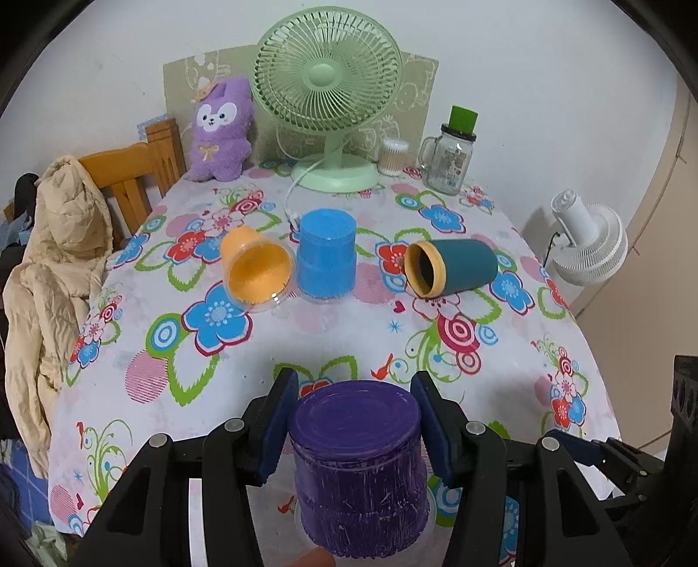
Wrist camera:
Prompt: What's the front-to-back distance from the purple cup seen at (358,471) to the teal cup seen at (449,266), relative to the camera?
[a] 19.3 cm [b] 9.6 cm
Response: [a] 19.3 cm

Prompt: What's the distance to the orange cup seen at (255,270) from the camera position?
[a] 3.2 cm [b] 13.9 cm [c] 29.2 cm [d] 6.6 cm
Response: [c] 29.2 cm

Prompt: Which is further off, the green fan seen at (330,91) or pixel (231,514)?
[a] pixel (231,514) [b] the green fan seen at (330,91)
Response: [b] the green fan seen at (330,91)

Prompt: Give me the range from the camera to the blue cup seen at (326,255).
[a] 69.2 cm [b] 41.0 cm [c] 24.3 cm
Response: [c] 24.3 cm

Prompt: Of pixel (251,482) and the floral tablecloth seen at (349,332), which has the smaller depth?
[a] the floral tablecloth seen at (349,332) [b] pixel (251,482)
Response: [b] pixel (251,482)

